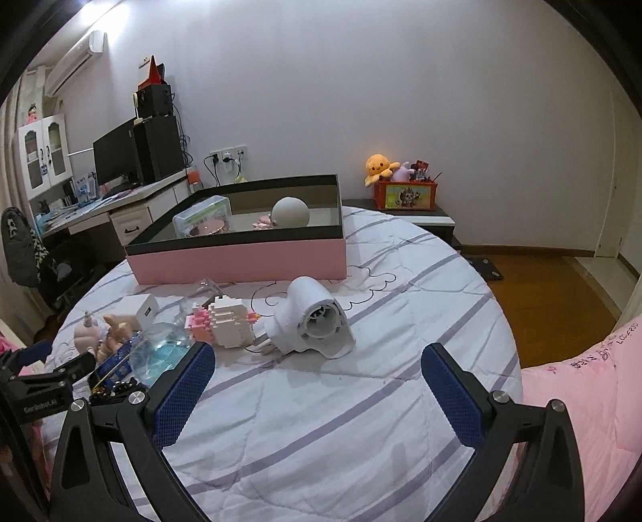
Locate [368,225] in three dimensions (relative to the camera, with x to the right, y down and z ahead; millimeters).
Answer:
(72, -70, 339)

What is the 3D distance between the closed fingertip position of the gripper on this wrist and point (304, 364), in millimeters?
44

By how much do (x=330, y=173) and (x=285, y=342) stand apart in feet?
4.269

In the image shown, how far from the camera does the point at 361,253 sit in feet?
0.919

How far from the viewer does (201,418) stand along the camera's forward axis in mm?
129

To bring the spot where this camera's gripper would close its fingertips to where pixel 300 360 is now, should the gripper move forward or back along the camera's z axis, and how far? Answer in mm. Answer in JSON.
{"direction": "forward", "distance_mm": 39}

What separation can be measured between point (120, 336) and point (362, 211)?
1.253ft

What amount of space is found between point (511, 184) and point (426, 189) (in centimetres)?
79.4

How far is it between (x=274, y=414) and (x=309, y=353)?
0.173 ft

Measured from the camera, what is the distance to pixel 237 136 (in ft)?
3.918

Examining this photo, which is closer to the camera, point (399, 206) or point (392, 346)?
point (392, 346)

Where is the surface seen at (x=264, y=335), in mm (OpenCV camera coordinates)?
(-41, 47, 187)

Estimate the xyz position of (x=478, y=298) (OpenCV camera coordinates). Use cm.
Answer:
(15.4, 2.1, 19.9)

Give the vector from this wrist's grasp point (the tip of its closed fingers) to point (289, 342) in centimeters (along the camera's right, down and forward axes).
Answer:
(-2.0, 1.0, 3.8)

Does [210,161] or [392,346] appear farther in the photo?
[210,161]

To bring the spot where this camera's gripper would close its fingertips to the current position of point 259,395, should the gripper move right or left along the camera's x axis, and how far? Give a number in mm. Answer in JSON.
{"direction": "left", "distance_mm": 38}

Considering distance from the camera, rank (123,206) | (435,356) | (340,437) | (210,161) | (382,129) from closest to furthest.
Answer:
(435,356) < (340,437) < (123,206) < (382,129) < (210,161)

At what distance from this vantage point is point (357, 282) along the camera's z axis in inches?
9.35

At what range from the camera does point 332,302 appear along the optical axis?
157 millimetres

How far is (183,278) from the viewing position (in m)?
0.258

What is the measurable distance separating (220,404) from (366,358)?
0.105 meters

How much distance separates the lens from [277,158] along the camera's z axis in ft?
4.163

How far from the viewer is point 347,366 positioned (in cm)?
16.0

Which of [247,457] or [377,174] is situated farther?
[377,174]

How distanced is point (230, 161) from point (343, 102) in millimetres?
717

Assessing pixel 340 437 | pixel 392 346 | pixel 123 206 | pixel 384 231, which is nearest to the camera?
pixel 340 437

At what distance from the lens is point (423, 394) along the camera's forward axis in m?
0.133
